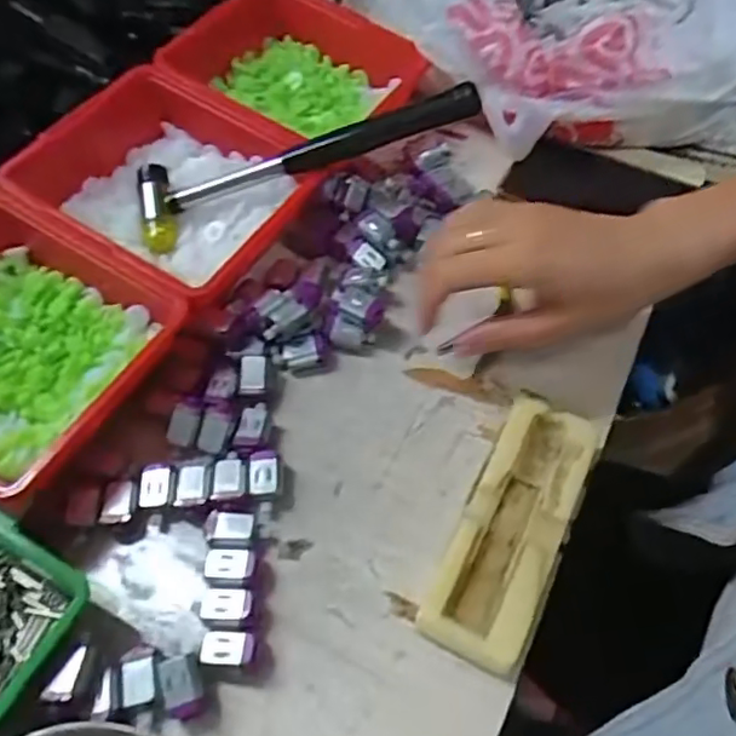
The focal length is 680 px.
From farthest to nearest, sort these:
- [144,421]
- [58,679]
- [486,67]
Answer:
[486,67]
[144,421]
[58,679]

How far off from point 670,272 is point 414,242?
7.21 inches

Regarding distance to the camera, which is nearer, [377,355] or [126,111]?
[377,355]

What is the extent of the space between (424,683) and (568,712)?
23.7cm

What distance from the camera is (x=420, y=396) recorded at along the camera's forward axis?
0.41 metres

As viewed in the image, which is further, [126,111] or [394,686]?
[126,111]

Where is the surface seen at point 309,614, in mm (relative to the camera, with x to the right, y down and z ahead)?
(-29, 124, 342)

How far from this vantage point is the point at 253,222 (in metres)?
0.47

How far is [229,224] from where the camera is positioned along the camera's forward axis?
1.526ft

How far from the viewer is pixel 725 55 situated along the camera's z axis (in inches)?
18.13

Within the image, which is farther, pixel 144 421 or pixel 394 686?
pixel 144 421

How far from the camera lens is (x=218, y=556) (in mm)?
348

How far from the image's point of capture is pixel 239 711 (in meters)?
0.32

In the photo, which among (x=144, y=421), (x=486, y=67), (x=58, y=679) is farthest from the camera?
(x=486, y=67)

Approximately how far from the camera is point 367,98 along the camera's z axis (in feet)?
1.83

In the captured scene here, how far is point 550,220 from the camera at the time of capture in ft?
1.17

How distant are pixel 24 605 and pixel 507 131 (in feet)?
1.41

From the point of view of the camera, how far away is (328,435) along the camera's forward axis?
399 millimetres

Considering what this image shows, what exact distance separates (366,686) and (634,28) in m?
0.45

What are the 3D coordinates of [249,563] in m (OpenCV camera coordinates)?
(-0.060, 0.100, 0.347)

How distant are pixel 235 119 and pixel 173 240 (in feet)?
0.32

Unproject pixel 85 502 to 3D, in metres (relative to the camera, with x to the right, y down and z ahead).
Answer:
(-0.154, 0.073, 0.371)

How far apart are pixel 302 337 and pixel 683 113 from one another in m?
0.34
